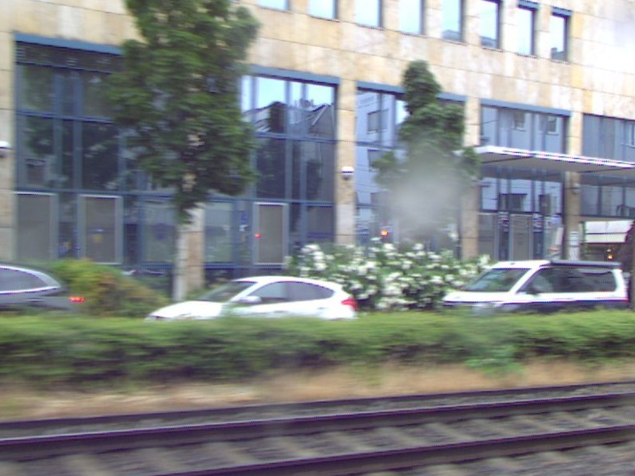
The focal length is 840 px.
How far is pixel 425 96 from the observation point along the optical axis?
2099 cm

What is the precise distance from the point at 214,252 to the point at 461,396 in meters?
13.8

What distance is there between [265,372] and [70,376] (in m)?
2.21

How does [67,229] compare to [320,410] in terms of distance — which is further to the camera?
[67,229]

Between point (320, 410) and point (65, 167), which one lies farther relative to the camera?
point (65, 167)

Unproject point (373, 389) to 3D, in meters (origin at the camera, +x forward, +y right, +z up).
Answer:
(9.74, 0.64, -1.69)

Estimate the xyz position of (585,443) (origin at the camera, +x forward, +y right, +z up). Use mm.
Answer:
(7849, 2448, -1826)

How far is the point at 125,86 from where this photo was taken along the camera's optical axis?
17.0m

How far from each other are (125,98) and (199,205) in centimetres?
451

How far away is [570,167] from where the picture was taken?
3017 centimetres

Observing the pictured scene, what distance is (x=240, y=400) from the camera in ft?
28.5

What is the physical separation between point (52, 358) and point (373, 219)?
58.2 ft

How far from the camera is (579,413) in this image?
967 centimetres

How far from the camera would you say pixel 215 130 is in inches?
689

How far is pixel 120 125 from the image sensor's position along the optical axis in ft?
68.3

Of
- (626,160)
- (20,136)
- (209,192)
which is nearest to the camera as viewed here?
(20,136)

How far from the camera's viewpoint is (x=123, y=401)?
809 cm

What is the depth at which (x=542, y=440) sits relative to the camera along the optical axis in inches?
317

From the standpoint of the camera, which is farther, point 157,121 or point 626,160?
point 626,160

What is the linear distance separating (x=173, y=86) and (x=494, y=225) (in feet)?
47.8

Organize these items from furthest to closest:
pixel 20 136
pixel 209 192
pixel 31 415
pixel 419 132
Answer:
pixel 209 192, pixel 419 132, pixel 20 136, pixel 31 415

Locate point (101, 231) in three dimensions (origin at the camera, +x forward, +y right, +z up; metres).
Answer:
(20.56, -5.38, 0.17)

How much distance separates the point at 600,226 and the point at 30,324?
57104 mm
